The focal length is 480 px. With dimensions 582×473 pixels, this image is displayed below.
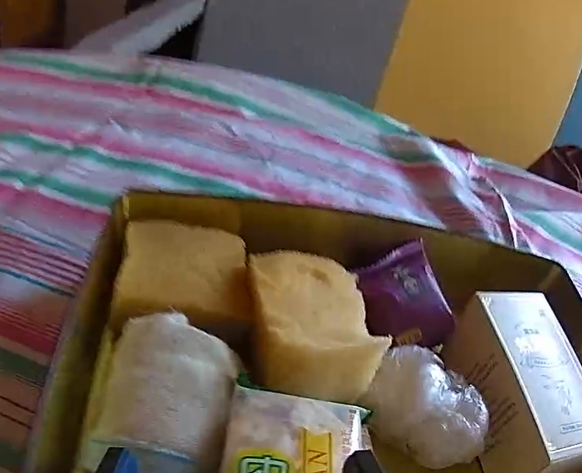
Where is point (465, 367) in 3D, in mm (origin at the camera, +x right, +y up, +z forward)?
(93, -65, 233)

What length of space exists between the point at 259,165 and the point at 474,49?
0.686 m

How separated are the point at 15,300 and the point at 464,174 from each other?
39.6 centimetres

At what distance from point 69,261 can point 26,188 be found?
8.5cm

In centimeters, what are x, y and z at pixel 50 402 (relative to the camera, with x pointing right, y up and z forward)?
(-7.9, -5.3, 13.6)

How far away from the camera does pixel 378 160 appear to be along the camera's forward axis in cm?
42.0

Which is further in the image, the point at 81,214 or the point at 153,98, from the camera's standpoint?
the point at 153,98

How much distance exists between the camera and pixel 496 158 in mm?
924

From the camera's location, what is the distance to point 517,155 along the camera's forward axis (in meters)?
0.915

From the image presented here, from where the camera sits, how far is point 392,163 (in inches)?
16.64

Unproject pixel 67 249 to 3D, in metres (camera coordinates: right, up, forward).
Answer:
(-0.130, -0.004, 0.260)

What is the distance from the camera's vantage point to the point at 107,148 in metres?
0.348

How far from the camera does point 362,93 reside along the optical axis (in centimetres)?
91.1

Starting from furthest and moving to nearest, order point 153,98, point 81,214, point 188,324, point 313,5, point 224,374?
1. point 313,5
2. point 153,98
3. point 81,214
4. point 188,324
5. point 224,374

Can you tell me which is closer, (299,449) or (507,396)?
(299,449)

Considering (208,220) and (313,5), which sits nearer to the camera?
(208,220)

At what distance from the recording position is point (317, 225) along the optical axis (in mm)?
256

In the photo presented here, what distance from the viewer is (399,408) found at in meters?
0.196

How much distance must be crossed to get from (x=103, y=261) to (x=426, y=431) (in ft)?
0.528

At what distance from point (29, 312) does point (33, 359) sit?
30 mm

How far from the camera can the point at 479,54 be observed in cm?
83.9

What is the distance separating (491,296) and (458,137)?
2.512 feet

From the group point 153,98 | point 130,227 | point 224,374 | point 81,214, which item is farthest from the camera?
point 153,98
